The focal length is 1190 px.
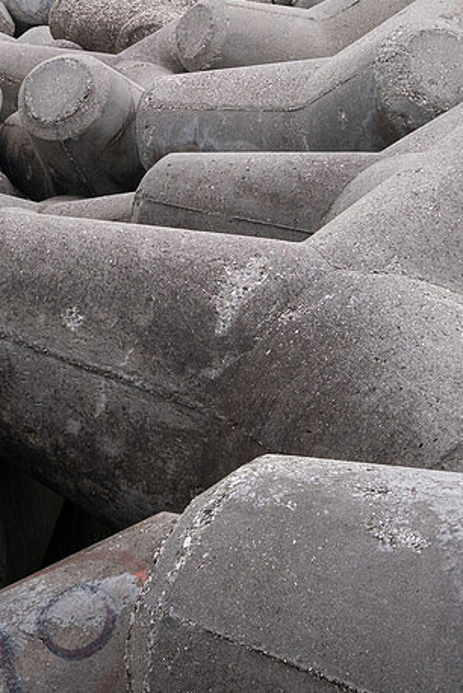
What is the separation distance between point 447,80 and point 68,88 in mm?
1194

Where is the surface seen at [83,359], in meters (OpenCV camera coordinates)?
(-0.24, 0.02, 1.96)

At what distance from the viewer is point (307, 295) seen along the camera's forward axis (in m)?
1.86

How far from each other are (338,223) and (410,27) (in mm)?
1347

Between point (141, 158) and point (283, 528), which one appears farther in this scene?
point (141, 158)

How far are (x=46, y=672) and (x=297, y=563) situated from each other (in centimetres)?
48

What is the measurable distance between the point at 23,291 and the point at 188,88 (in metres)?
1.84

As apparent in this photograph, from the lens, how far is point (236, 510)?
50.9 inches

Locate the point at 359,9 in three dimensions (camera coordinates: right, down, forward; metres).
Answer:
(0.52, -1.38, 4.82)

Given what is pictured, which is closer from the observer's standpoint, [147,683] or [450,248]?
[147,683]

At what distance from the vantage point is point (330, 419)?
1.70m

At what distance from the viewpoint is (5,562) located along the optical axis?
210 centimetres

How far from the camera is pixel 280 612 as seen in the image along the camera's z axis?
1.21m

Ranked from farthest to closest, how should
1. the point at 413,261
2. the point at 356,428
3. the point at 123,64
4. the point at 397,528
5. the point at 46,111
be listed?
1. the point at 123,64
2. the point at 46,111
3. the point at 413,261
4. the point at 356,428
5. the point at 397,528

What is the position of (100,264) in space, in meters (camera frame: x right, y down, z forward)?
(-0.23, -0.14, 2.04)

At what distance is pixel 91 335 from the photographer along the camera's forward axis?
197 cm

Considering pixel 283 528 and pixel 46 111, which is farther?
pixel 46 111

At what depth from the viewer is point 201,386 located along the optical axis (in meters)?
1.86

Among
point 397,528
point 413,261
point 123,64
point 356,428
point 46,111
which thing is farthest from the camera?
point 123,64

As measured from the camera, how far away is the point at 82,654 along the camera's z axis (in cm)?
156

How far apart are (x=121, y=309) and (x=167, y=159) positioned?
1205 mm

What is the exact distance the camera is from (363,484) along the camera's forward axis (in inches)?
50.6

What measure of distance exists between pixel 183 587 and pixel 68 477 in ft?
2.61
